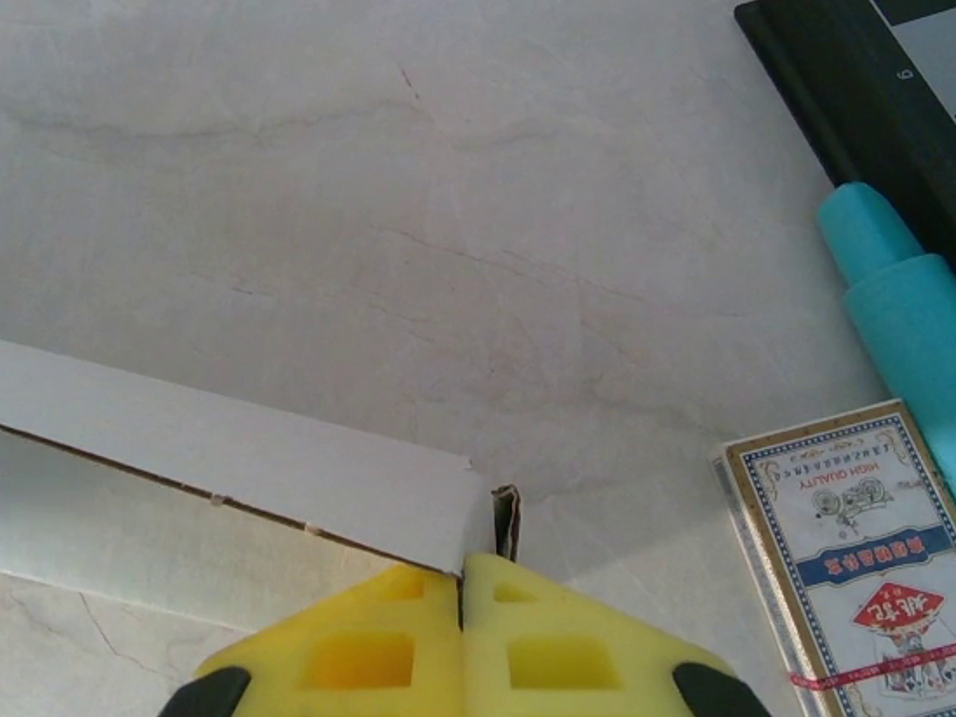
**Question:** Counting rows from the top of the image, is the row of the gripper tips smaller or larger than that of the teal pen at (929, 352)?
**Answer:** Larger.

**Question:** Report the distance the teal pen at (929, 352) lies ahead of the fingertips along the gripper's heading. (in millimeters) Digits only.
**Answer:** 117

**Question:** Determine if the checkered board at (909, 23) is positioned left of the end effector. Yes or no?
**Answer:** No.

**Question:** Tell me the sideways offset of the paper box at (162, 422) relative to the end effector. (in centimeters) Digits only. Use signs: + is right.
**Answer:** -4.4

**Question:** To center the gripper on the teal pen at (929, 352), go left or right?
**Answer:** right

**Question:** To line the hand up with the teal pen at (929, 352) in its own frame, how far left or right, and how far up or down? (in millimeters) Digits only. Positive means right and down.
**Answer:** (145, 23)

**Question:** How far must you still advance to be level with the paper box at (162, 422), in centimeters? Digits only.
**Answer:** 1.7

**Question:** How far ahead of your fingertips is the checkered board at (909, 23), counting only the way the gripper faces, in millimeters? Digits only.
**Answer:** 192

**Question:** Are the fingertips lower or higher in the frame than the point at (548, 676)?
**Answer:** Higher.

